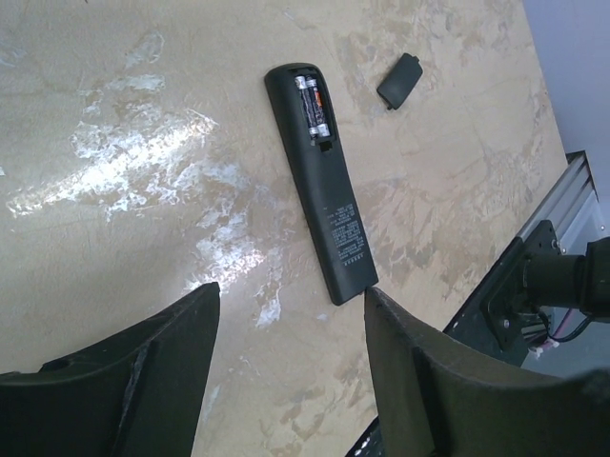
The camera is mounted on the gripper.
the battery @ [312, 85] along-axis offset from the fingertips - 18.0 centimeters
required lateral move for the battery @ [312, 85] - Right
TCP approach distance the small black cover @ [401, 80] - 25.4 centimeters
